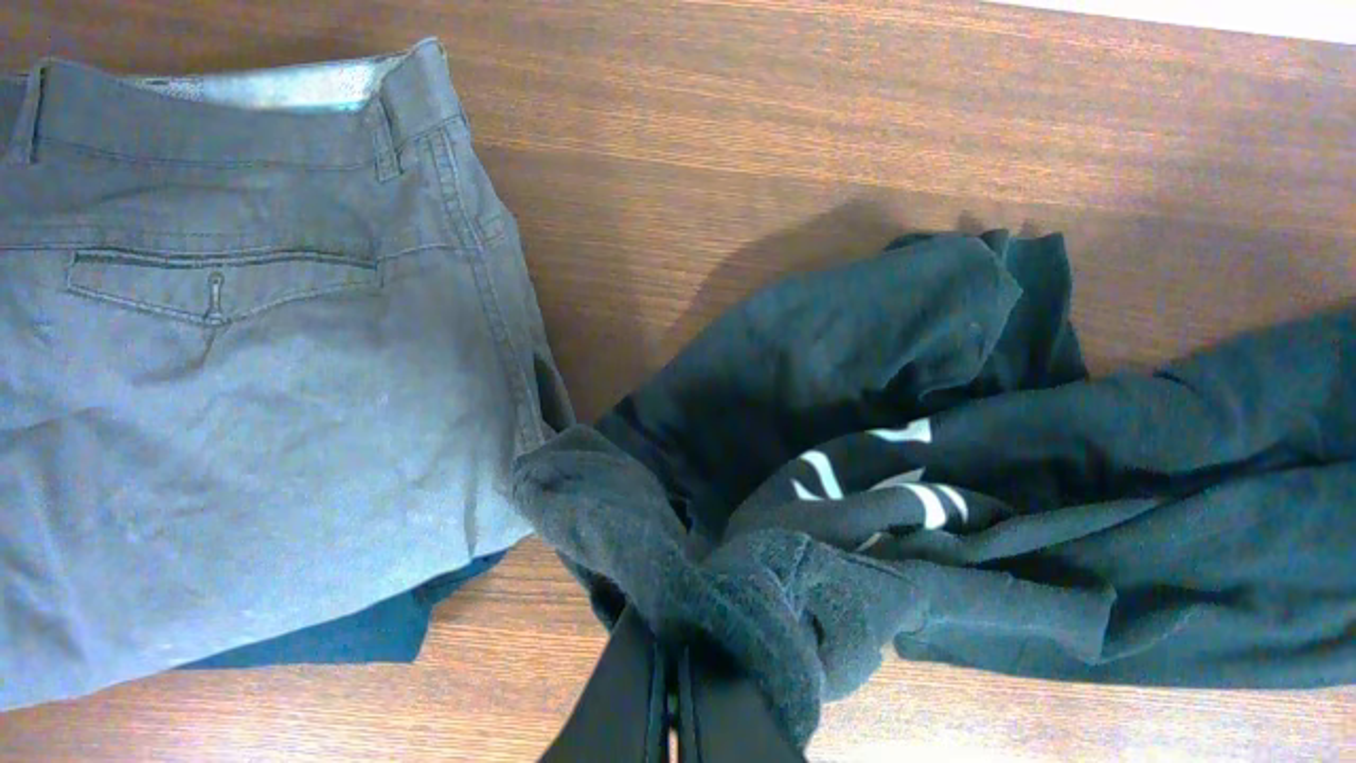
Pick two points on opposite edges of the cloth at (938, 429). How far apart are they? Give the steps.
Physical span ≈ 23.6 cm
Edges: (917, 237), (964, 665)
Apparent span = √((964 - 917)² + (665 - 237)²) = 431 px
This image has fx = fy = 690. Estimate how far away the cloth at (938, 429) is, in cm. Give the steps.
Distance from the camera = focal length · physical span / apparent span = 690 · 23.6 / 431 = 37.8 cm
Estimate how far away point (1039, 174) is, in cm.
44.3
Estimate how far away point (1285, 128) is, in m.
0.46
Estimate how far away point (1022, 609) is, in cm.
34.7
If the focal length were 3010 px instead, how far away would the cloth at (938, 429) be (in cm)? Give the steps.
Distance from the camera = focal length · physical span / apparent span = 3010 · 23.6 / 431 = 164.8 cm
